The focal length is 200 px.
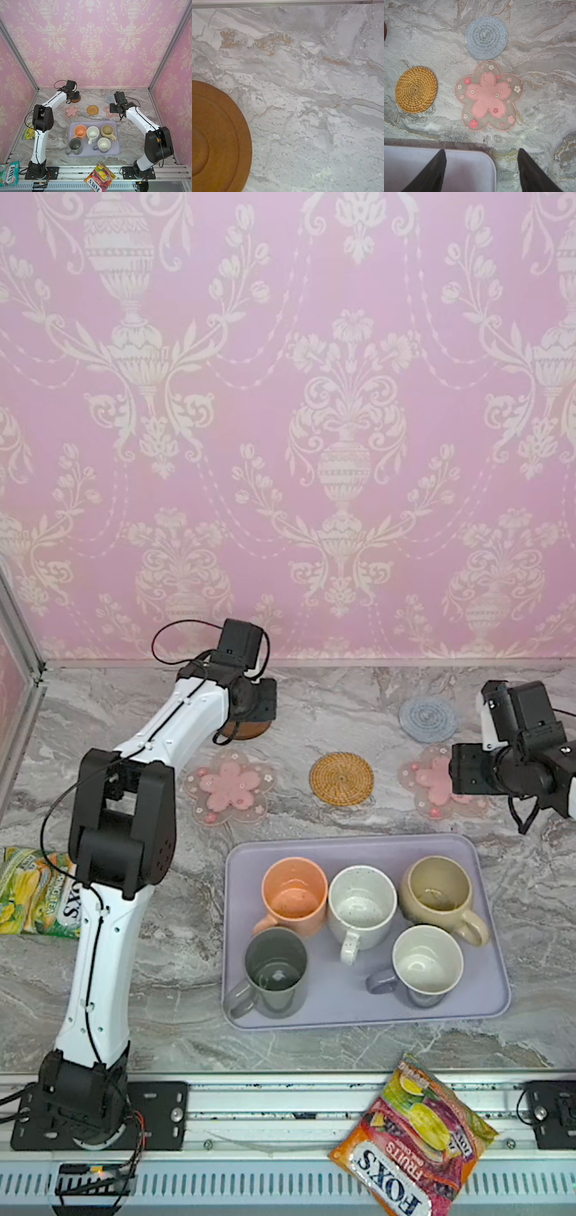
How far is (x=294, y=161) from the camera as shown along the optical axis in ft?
0.591

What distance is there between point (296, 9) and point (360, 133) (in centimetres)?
13.2

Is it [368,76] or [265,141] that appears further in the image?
[368,76]

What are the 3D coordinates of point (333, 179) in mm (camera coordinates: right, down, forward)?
(38, 70, 189)

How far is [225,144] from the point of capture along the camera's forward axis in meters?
0.154

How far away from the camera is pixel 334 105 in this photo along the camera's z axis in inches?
8.15

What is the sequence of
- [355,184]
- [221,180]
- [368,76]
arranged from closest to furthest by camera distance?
[221,180], [355,184], [368,76]

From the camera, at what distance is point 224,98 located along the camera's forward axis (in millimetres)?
160

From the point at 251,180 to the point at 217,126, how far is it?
52mm

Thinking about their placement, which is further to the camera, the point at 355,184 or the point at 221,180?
the point at 355,184

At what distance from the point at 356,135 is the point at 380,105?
0.129 ft

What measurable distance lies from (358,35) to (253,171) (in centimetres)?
17.0

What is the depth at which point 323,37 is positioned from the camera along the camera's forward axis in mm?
221

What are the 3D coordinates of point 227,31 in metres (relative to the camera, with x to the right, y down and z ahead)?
(-0.059, -0.059, 0.186)

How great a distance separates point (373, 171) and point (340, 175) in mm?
33

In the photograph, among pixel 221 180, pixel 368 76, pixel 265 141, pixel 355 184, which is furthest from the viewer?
pixel 368 76

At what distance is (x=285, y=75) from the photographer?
7.73 inches

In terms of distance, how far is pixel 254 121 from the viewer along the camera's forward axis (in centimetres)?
17.6

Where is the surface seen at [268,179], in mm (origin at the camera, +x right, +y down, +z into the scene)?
(-17, 68, 168)

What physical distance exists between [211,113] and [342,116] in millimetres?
124

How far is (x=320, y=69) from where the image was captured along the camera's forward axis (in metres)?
0.211

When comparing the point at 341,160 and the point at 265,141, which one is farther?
the point at 341,160

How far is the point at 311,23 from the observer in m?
0.220
